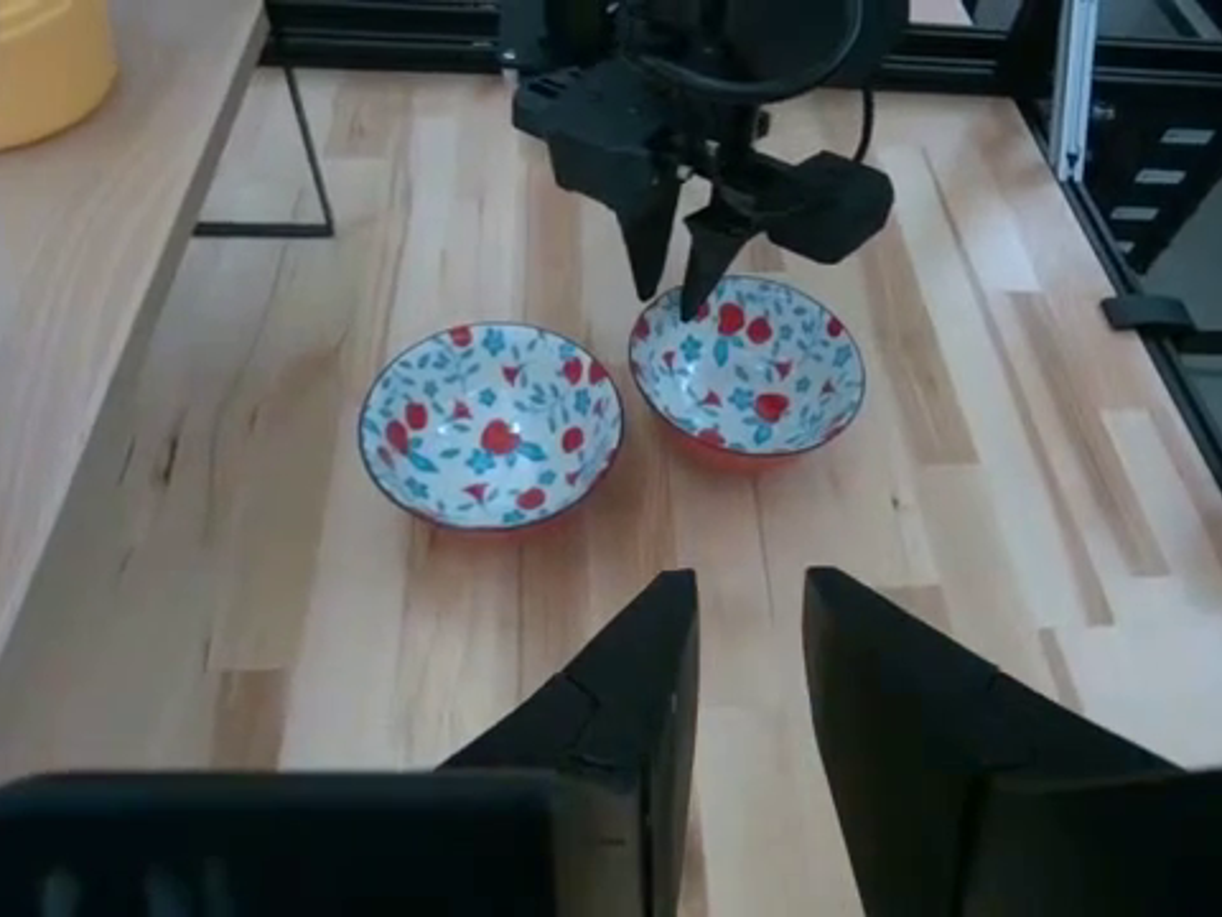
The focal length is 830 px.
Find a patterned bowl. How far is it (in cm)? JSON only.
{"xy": [492, 429], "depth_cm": 43.1}
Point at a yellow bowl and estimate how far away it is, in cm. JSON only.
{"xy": [52, 52], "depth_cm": 30.2}
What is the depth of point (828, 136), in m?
0.63
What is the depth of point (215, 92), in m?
0.35
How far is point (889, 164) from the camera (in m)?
0.62
